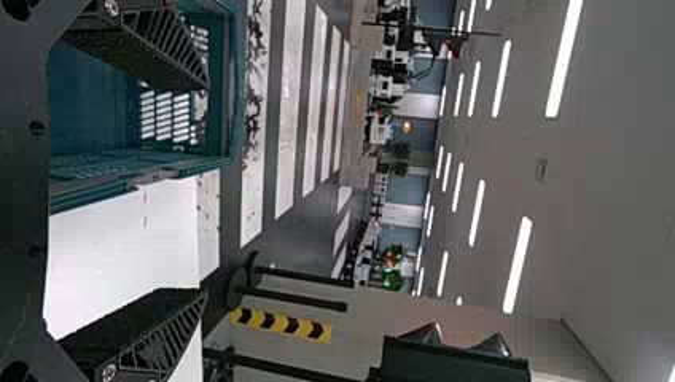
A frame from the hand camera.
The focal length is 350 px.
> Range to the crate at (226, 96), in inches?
About 17.5 inches
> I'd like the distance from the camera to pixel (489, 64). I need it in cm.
About 701.0 centimeters
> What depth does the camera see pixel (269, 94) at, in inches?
About 113.0 inches
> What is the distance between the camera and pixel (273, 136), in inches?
About 120.3 inches
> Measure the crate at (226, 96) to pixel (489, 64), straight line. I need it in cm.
About 771.6 centimeters
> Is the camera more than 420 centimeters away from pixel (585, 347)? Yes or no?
No
